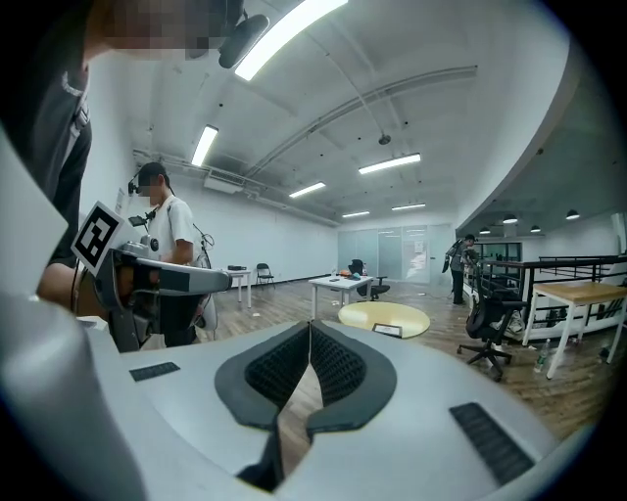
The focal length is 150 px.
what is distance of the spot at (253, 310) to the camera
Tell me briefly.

8.7 feet.

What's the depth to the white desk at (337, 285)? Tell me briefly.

The white desk at (337, 285) sits about 5.7 feet away.

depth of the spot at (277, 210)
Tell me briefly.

Approximately 17.7 feet.

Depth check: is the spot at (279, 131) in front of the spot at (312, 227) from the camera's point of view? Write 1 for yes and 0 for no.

1

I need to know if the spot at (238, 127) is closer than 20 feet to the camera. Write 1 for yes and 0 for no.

1

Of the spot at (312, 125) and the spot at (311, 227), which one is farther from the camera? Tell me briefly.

I think the spot at (311, 227).

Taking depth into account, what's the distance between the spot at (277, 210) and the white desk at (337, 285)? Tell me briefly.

Best guess: 14.4 feet.

